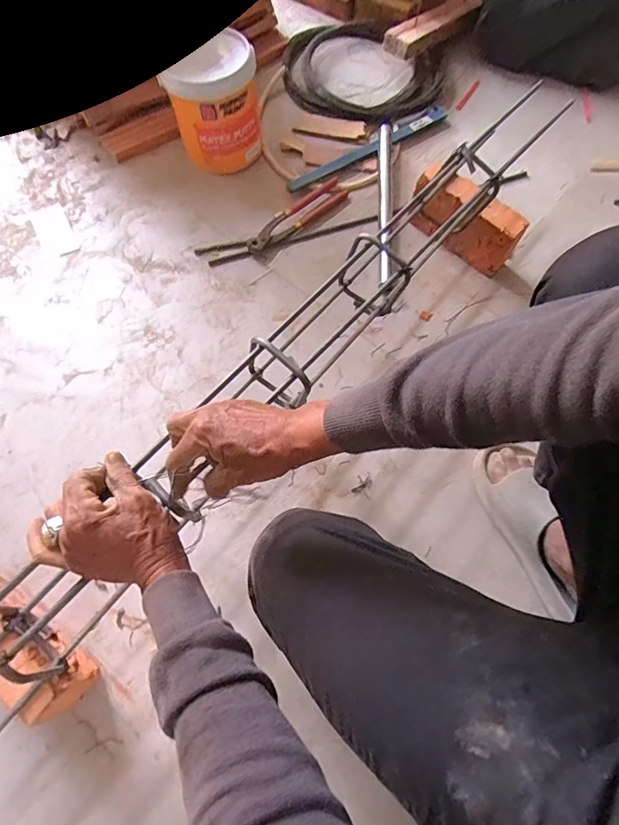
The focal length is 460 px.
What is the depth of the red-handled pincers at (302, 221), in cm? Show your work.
Opposite edges: (249, 251), (341, 188)
True size ~ 20.0 cm
Size in pixels = sqrt((341 - 249)**2 + (251 - 188)**2) = 112 px
Distance from the camera = focal length * true size / size in pixels = 460 * 20.0 / 112 = 82.1 cm
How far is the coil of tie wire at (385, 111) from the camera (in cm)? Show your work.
Opposite edges: (283, 56), (443, 86)
True size ~ 34.4 cm
Size in pixels = sqrt((443 - 283)**2 + (86 - 56)**2) = 163 px
Distance from the camera = focal length * true size / size in pixels = 460 * 34.4 / 163 = 97.1 cm
